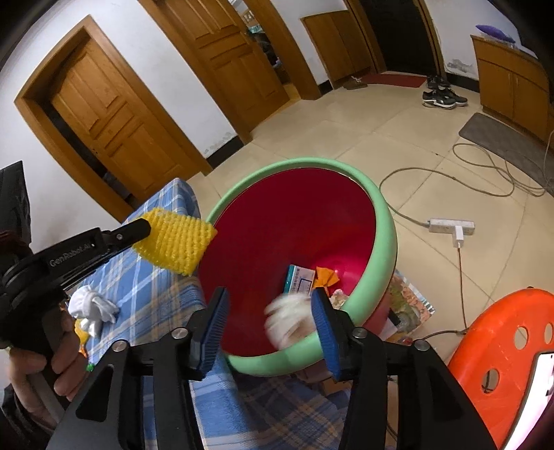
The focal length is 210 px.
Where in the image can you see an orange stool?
(502, 363)

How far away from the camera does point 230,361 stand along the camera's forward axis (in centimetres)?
14.2

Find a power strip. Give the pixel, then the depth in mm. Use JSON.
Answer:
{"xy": [450, 228], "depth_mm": 544}

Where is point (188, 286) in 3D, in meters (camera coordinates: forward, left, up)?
(0.193, 0.082, -0.048)

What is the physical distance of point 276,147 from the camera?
1.501 meters

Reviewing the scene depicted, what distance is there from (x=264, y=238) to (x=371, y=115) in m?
1.423

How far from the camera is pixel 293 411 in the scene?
0.155m

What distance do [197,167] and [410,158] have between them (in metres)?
1.773

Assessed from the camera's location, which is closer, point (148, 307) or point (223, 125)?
point (148, 307)

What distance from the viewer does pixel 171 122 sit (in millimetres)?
1398

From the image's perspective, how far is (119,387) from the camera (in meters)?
0.041

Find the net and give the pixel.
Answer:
[173, 242]

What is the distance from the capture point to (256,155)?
5.148 feet

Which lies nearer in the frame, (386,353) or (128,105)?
(386,353)

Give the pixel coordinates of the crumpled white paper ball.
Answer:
[287,318]

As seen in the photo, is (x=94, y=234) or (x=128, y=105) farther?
(x=128, y=105)

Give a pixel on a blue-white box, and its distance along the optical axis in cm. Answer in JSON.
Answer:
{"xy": [298, 279], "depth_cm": 38.8}

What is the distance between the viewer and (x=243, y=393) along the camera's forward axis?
0.534 ft

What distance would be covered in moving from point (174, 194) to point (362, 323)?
1.163 ft

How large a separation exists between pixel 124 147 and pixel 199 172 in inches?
32.55

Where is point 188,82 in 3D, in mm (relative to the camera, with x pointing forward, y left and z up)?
(1268, 657, 1214)

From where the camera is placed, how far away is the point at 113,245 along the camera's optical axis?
0.421 ft
